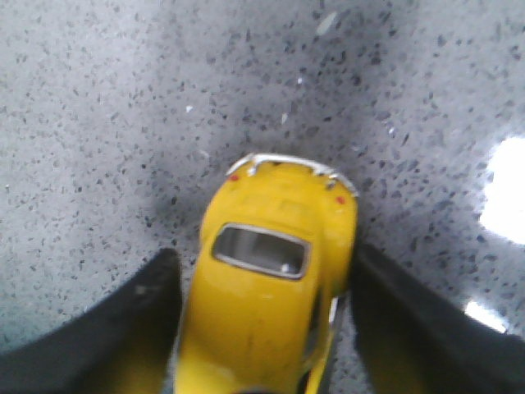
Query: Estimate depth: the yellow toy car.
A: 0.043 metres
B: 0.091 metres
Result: B
